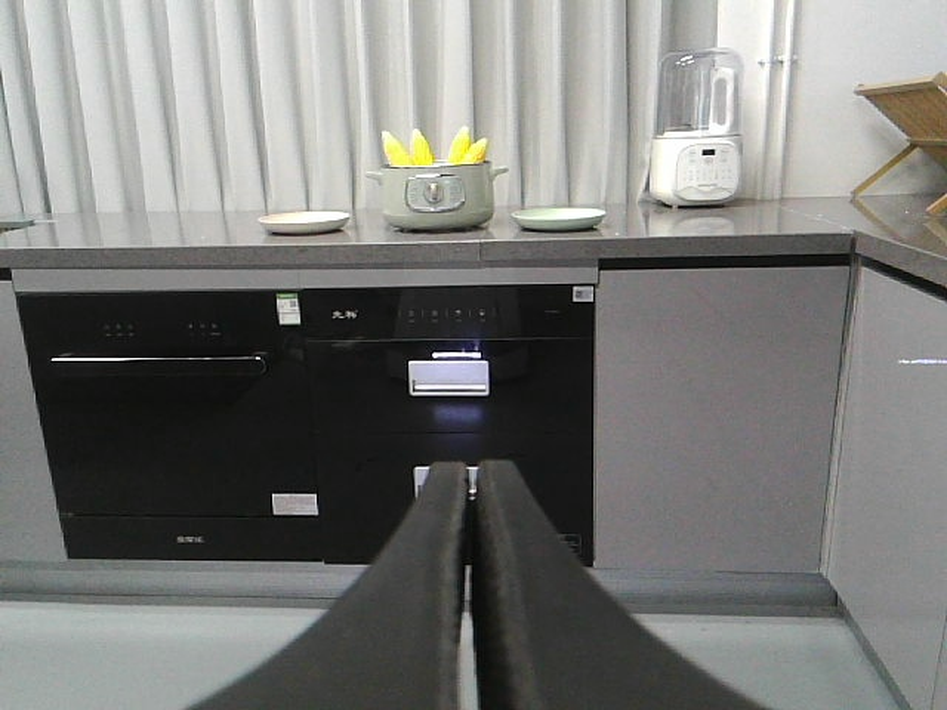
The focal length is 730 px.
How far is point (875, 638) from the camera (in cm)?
133.6
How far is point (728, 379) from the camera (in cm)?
145.3
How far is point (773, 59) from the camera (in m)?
1.855
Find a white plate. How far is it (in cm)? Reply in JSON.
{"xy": [580, 215], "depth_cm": 158.7}
